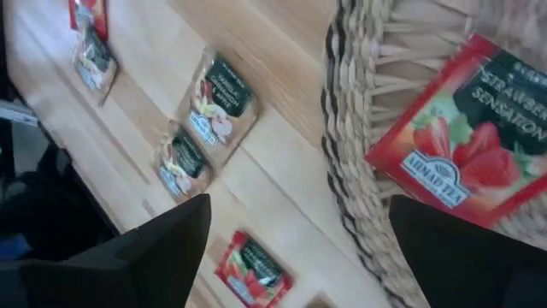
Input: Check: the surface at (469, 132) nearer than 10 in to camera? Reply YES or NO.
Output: YES
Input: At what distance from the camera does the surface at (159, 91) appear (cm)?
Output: roughly 25.9 cm
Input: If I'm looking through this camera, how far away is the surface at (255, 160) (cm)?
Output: roughly 21.5 cm
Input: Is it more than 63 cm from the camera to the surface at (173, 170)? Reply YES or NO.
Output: NO
